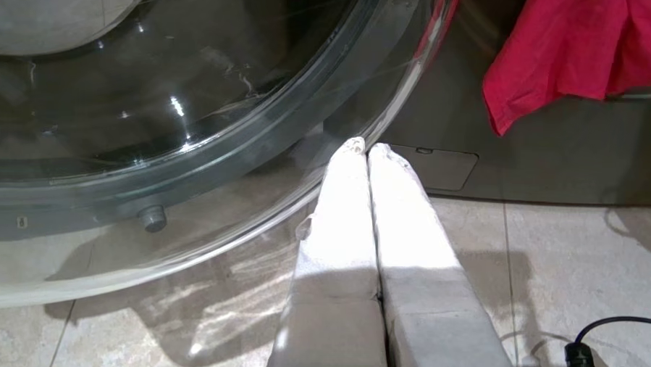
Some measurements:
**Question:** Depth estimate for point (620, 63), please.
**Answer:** approximately 495 mm

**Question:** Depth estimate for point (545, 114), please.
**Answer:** approximately 600 mm

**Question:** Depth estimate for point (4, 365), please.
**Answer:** approximately 666 mm

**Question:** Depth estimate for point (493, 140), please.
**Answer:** approximately 653 mm

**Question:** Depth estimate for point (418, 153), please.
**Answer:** approximately 695 mm

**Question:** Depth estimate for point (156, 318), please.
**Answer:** approximately 703 mm

